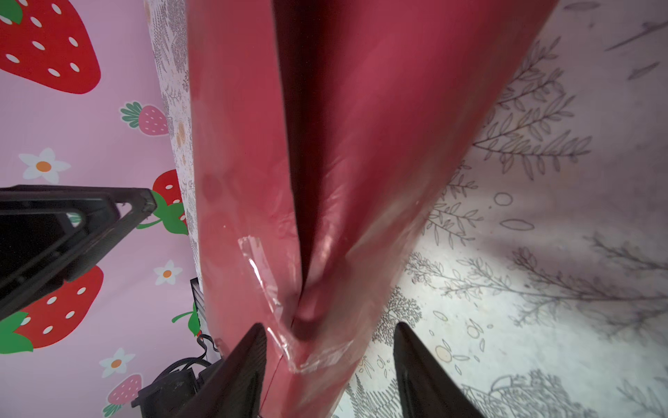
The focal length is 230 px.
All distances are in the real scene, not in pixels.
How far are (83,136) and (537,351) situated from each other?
2.426ft

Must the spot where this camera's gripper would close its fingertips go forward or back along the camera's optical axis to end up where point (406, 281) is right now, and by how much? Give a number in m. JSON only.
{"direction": "forward", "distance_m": 0.052}

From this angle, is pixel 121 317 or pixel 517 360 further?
pixel 121 317

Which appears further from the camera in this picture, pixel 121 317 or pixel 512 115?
pixel 121 317

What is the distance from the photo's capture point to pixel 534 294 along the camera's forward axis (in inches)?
3.95

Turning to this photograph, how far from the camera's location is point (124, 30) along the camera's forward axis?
1.676 ft

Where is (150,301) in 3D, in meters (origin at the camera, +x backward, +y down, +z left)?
(-0.597, 0.235, 0.457)

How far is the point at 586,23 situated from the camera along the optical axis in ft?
0.252

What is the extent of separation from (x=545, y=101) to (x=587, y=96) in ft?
0.035

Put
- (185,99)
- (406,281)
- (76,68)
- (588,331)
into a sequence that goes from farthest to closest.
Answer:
(76,68) → (185,99) → (406,281) → (588,331)

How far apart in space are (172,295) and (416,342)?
0.737 m

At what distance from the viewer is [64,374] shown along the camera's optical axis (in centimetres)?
50.2

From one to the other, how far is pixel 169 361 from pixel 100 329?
0.626 ft

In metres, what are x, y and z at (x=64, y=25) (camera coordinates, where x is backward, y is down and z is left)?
(-0.453, -0.322, 0.515)

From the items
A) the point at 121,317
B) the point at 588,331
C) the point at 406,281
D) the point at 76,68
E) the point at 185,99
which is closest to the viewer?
the point at 588,331

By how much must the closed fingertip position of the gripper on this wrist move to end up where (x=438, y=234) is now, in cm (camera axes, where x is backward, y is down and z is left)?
(-3.2, -3.4, -5.9)

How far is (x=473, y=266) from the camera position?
116 millimetres

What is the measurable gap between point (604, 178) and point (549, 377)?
82mm

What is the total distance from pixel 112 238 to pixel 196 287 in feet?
1.820

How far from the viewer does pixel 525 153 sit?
94mm

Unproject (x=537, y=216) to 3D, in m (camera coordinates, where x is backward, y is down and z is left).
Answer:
(-0.095, 0.005, -0.084)

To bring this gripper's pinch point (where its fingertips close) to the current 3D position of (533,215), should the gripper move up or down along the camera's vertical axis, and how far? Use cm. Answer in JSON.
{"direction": "up", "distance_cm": 4.6}

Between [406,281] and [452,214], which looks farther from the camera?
[406,281]

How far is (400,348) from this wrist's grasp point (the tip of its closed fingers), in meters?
0.028

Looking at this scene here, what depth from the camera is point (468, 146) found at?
0.349ft

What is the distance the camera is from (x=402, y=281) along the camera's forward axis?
0.486ft

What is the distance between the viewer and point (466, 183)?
0.366 ft
